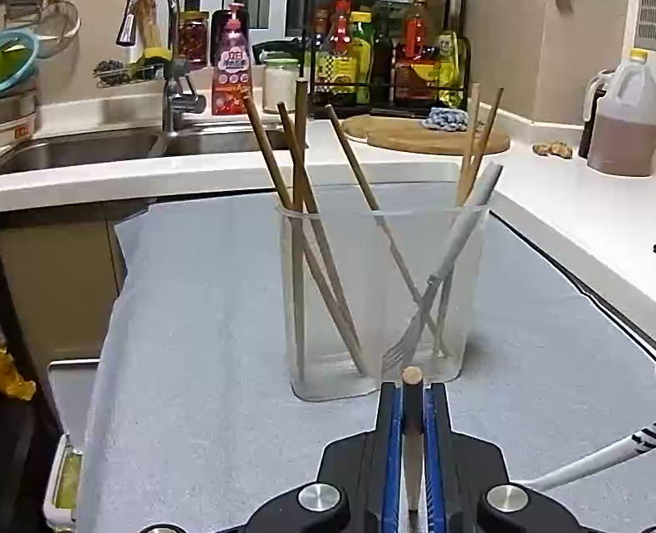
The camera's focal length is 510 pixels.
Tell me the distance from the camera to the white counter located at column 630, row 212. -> About 0.651 m.
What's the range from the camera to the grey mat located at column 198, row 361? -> About 0.428 m.
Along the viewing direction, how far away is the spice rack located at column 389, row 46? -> About 1.197 m.
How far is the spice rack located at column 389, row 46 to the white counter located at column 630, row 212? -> About 0.782 m.
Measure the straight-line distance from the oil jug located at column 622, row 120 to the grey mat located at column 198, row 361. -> About 0.825 m.
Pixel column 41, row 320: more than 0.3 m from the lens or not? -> Yes.
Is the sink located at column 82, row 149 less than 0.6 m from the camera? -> No.
